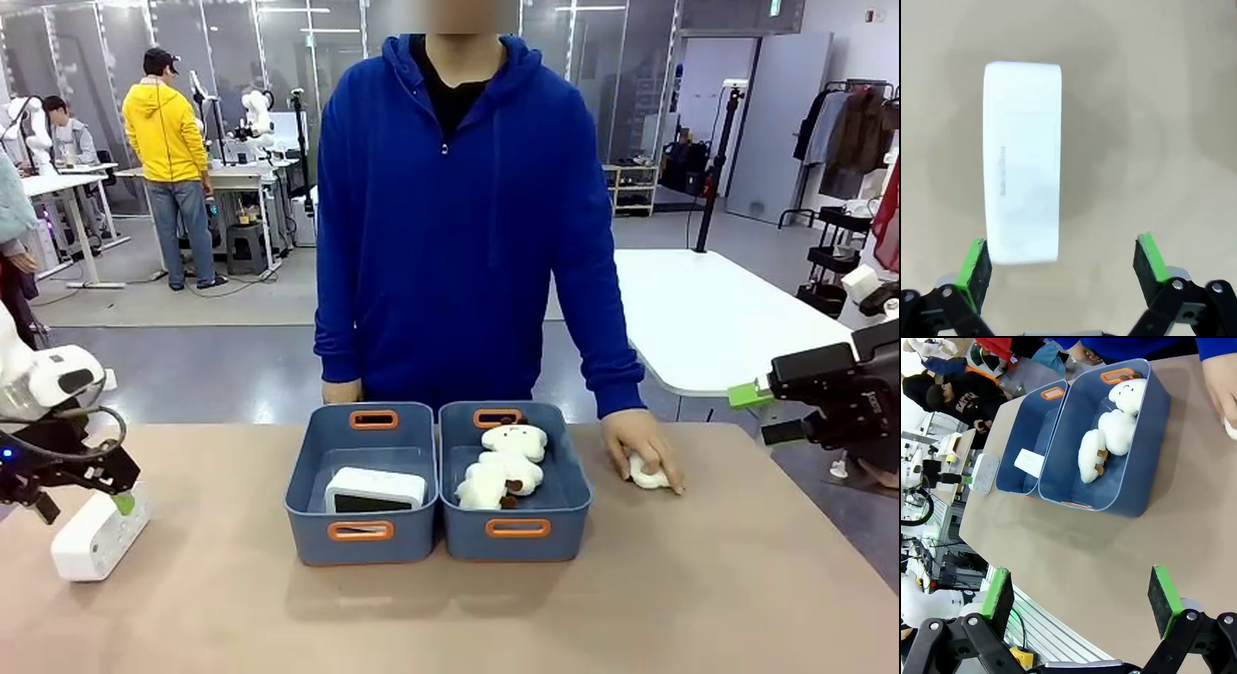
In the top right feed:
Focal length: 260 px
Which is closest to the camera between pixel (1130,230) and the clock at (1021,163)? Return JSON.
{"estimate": "clock at (1021,163)"}

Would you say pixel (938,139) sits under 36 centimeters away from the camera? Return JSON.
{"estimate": true}

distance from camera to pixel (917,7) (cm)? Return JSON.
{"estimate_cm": 18.6}

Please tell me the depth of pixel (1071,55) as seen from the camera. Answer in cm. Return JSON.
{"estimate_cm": 21.7}

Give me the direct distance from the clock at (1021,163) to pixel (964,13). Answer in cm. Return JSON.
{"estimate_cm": 15.8}

